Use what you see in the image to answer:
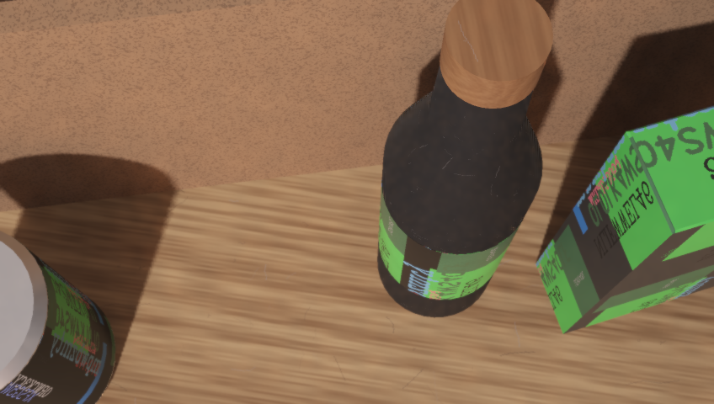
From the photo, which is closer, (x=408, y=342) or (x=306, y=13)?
(x=306, y=13)

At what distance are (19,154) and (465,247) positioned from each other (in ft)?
0.705

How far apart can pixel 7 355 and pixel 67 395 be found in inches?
2.58

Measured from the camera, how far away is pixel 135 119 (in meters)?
0.392

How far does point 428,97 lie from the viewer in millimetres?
303

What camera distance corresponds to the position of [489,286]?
457 mm

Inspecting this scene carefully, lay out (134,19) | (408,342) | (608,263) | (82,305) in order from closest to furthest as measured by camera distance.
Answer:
(134,19), (608,263), (82,305), (408,342)

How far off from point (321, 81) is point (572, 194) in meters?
0.168

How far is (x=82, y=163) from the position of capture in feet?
1.406

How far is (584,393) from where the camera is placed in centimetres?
43.9

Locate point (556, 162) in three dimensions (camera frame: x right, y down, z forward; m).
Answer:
(0.109, -0.022, 0.481)

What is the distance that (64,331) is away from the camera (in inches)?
14.42

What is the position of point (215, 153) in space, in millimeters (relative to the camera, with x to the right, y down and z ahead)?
(-70, -24, 438)

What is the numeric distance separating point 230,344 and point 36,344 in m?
0.123

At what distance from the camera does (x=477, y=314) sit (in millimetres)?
453

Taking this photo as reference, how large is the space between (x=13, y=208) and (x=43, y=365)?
0.144 m

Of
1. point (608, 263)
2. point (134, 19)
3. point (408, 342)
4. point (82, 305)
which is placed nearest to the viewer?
point (134, 19)

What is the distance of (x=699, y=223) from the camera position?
0.291 meters

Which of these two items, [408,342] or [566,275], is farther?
[408,342]

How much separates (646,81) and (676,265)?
0.110 meters

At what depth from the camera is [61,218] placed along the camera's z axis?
1.546ft

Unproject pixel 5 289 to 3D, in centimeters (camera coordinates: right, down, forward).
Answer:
(-13.7, 3.4, 34.5)
